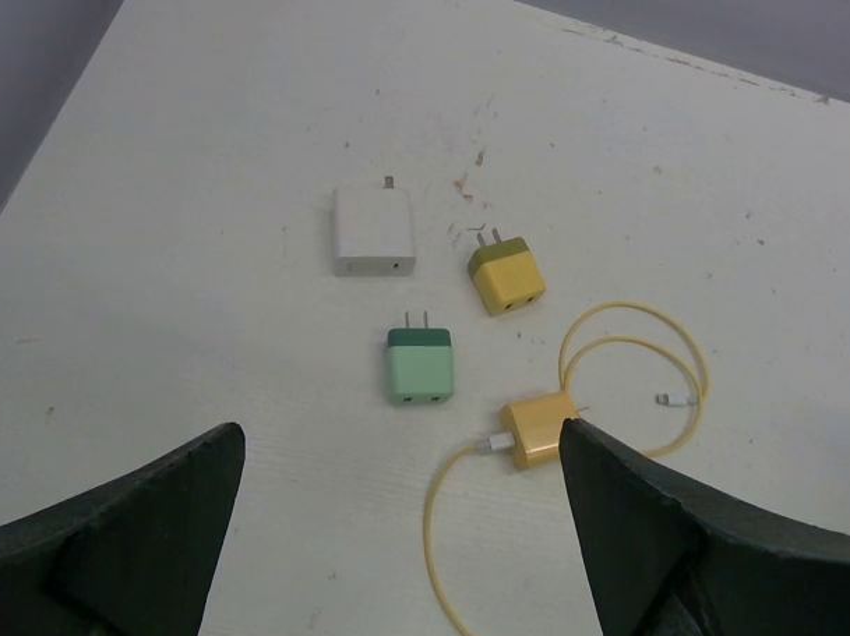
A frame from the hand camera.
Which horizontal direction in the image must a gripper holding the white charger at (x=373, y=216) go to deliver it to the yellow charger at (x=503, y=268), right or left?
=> right
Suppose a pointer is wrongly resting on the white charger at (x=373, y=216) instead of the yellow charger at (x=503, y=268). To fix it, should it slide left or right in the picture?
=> right
